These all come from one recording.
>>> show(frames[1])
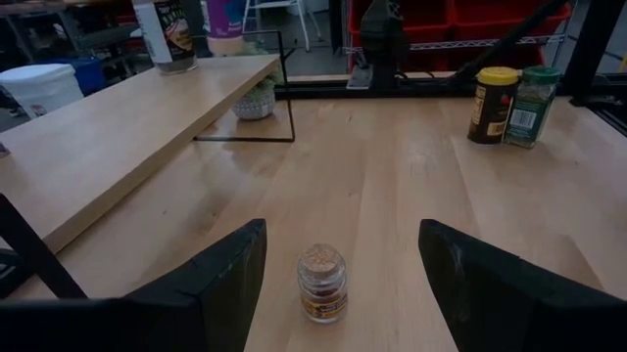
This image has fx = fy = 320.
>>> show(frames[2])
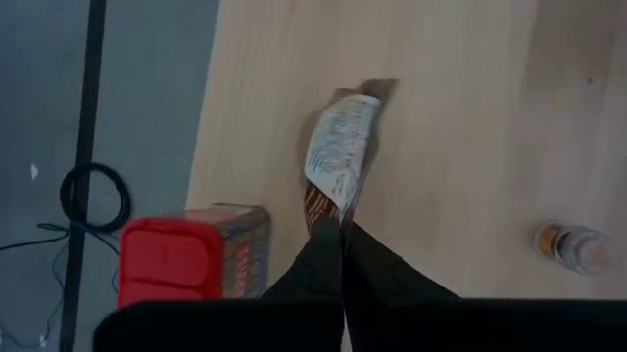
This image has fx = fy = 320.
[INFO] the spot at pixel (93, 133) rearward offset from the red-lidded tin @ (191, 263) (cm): 115
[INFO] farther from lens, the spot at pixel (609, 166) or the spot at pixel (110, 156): spot at pixel (110, 156)
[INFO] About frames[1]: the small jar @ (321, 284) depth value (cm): 24
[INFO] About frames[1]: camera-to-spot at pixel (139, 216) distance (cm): 41
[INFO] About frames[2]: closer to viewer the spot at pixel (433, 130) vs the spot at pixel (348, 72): spot at pixel (348, 72)
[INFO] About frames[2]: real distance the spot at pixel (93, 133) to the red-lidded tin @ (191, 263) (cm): 144
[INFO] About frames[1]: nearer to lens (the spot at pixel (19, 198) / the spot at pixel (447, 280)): spot at pixel (447, 280)
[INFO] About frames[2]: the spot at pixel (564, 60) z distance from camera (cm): 30
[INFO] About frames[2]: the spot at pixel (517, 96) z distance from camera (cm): 31
